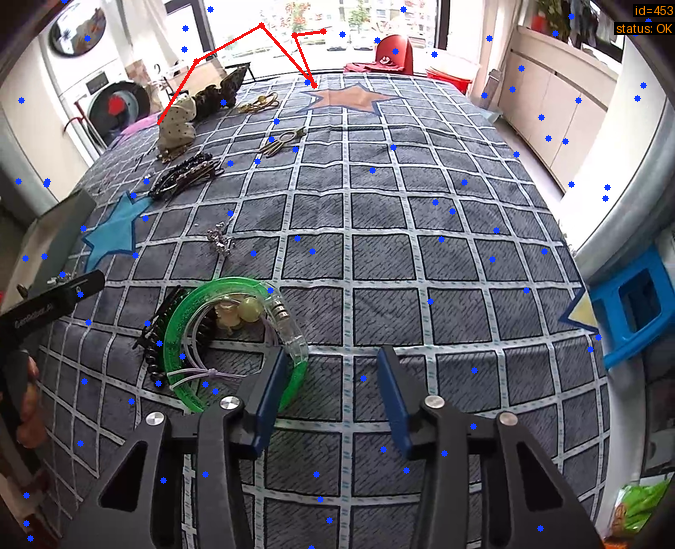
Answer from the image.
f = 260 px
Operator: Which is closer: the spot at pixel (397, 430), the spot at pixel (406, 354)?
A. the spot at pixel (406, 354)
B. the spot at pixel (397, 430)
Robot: B.
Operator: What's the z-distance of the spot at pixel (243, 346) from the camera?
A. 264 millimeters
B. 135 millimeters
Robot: B.
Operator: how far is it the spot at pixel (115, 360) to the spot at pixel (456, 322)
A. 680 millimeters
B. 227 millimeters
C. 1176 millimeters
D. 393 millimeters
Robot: B.
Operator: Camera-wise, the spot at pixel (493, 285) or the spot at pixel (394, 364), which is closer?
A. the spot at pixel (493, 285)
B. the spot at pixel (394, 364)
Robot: B.
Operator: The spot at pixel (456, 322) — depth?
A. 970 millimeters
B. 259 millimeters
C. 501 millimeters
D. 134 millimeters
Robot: D.
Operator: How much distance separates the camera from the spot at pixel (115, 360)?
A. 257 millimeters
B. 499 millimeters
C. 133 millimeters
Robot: C.
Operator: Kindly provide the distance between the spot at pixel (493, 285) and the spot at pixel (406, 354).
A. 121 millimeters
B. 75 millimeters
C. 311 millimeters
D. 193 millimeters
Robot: B.
